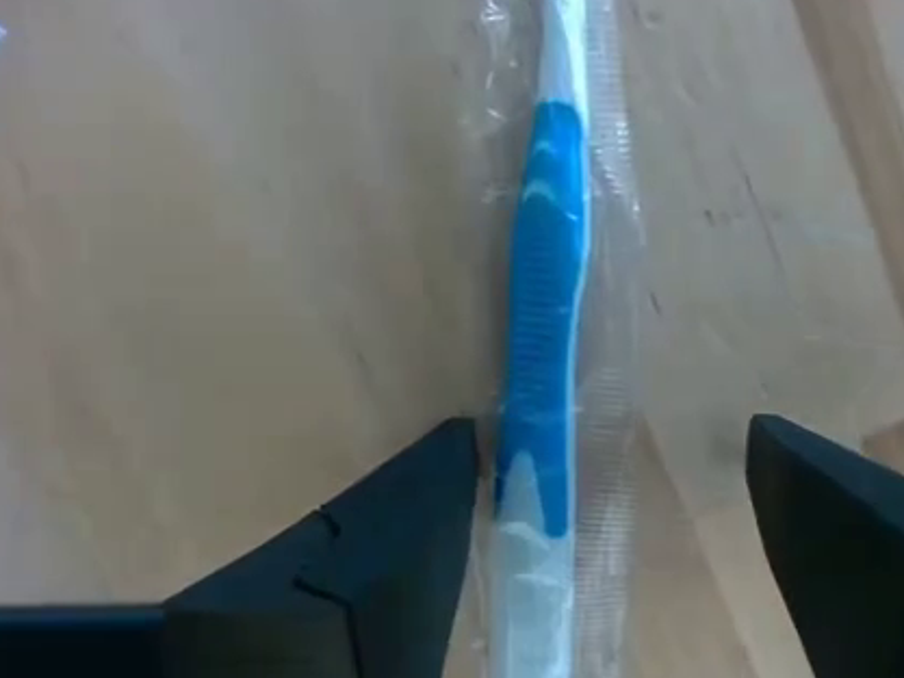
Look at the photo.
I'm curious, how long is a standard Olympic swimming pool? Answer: A standard Olympic swimming pool is 50 metres long.
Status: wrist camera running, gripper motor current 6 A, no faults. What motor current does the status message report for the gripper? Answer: The status message reports a gripper motor current of 6 A.
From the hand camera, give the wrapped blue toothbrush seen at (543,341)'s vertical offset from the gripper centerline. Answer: 21 mm up
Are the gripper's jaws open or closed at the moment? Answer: The gripper's jaws are open, with a gap between them.
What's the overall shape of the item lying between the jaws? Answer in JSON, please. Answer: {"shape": "long and thin"}
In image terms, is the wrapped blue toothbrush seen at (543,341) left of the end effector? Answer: yes
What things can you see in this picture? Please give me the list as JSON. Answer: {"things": ["blue and white toothbrush", "clear plastic wrapper", "wooden surface", "dark gripper jaws"]}
